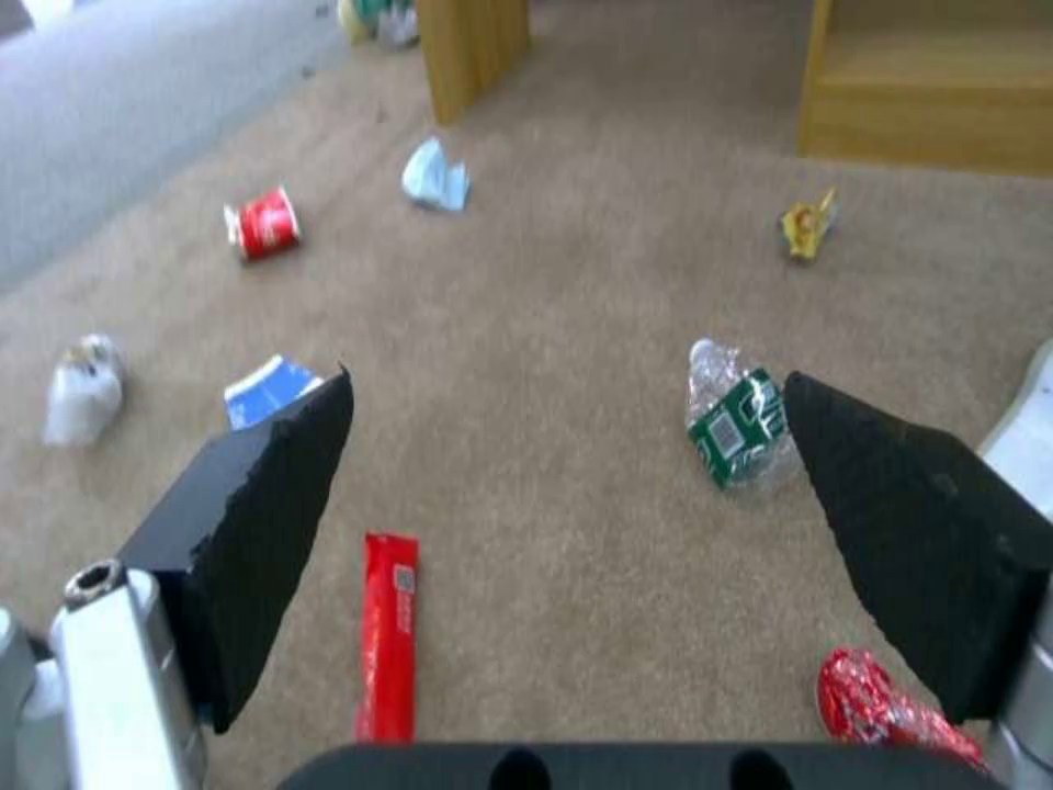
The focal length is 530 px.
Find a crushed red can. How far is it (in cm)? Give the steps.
Pixel: (261, 228)
Endpoints: (228, 237), (294, 214)
Span in the image = sqrt((294 - 228)^2 + (237 - 214)^2) = 70 px
Physical span ≈ 10.8 cm
Depth = focal length * physical span / span in the image = 530 * 10.8 / 70 = 81.8 cm
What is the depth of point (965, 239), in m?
0.634
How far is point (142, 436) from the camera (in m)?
0.675
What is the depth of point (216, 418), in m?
0.671
